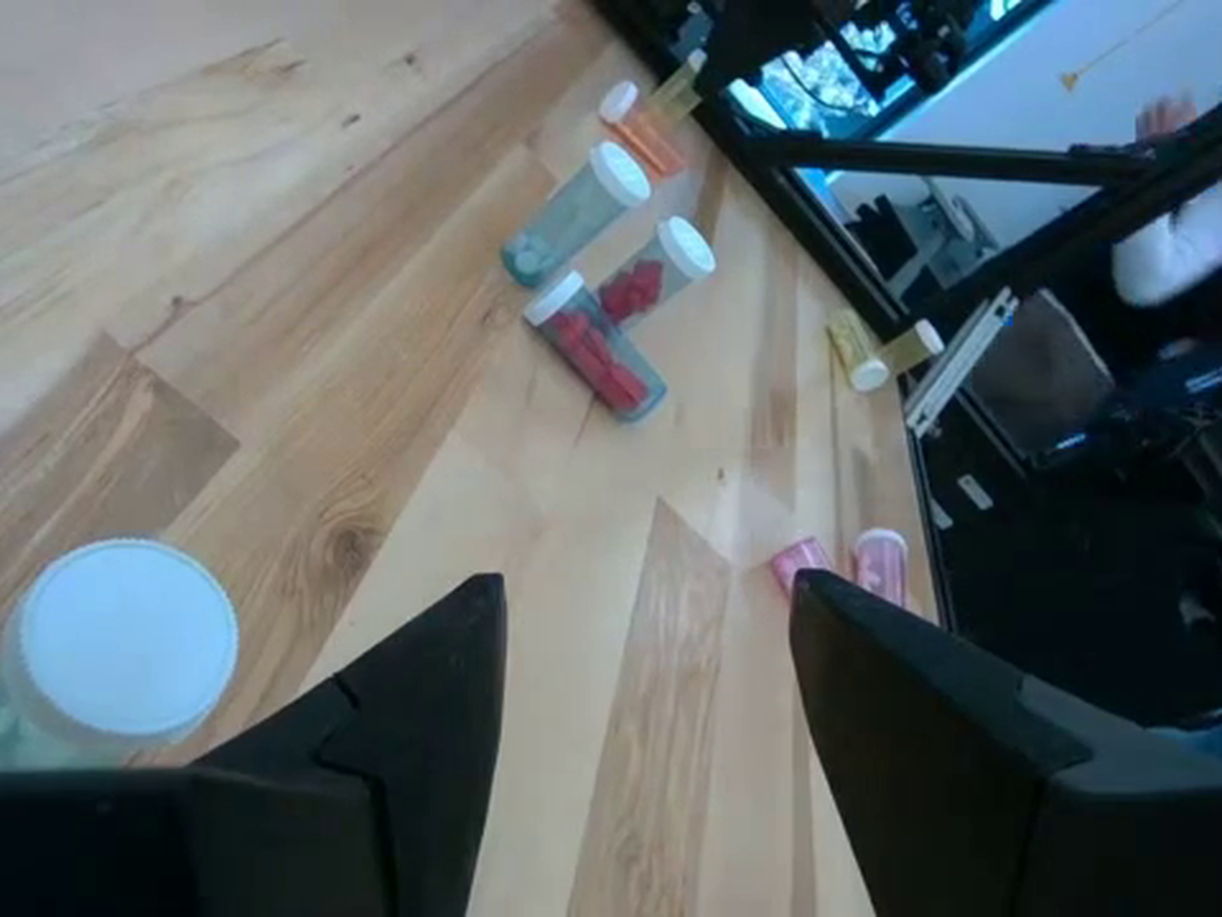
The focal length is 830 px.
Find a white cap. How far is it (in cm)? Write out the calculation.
Position in the image: (619, 174)
Edges: (594, 149), (644, 199)
Size in pixels = √((644 − 594)² + (199 − 149)²) = 71 px
Physical size ≈ 2.6 cm
Depth = focal length × physical size / size in pixels = 830 × 2.6 / 71 = 30.4 cm
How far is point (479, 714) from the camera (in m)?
0.087
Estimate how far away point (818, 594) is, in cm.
9.8
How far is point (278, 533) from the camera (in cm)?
20.0
